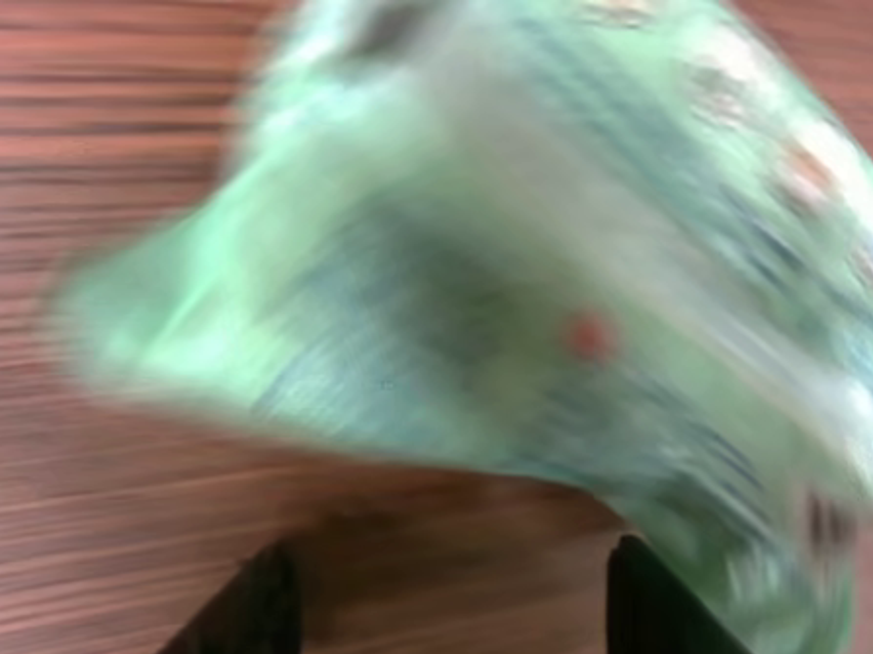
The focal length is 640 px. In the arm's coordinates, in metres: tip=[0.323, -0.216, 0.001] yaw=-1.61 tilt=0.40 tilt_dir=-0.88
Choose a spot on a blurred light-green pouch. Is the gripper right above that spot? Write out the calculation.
Blurred light-green pouch: at (528, 313)
Spot straight below the gripper: (439, 533)
Gap right in the image ≈ 0.013 m
Gap up in the image ≈ 0.039 m
Image right, in the arm's axes = (cos(yaw), sin(yaw)) = (cos(-1.61), sin(-1.61)) = (-0.039, -0.999)
Image up, in the arm's axes = (-sin(yaw), cos(yaw)) = (0.999, -0.039)
Move = gap right × image right + gap up × image up = 0.013 × (-0.039, -0.999) + 0.039 × (0.999, -0.039) = (0.038, -0.015) m
Target = tip + move = (0.323, -0.216) + (0.038, -0.015) = (0.361, -0.231) m
Distance to move = √(0.038² + (-0.015)²) = 0.041 m
Lined up (within 0.02 m)? 0.041 ≥ 0.02, so no
